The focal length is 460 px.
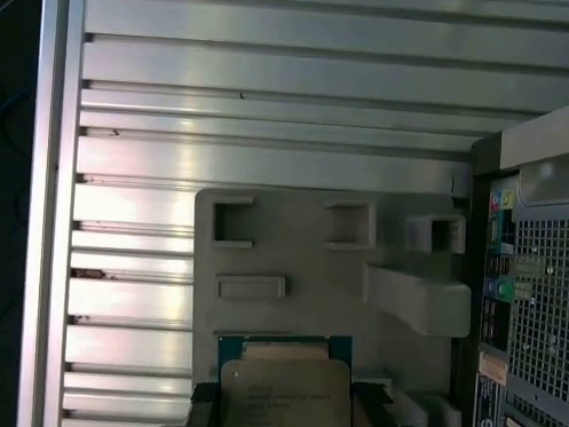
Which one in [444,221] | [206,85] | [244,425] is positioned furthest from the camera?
[206,85]

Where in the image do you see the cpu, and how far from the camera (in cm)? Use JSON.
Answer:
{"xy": [284, 405], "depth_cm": 14.7}

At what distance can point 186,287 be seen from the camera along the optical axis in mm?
374

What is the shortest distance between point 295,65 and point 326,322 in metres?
0.218

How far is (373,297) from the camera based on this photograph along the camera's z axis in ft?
1.174

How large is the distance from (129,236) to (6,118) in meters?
1.017

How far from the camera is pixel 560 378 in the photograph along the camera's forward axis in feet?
0.928

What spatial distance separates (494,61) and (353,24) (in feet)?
0.415

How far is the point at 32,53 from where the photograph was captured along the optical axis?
3.822 feet

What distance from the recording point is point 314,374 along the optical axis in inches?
5.89

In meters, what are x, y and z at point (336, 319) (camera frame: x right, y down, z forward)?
(0.043, 0.089, 0.378)

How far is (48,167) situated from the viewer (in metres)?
0.367

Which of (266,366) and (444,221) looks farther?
(444,221)

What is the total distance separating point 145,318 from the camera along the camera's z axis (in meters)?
0.372

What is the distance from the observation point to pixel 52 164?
37.0 centimetres

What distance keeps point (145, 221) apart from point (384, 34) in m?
0.258

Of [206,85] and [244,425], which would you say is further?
[206,85]

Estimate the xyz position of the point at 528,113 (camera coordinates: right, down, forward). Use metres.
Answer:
(0.211, -0.086, 0.406)

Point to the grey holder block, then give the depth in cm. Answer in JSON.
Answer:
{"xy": [293, 244], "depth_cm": 37.7}
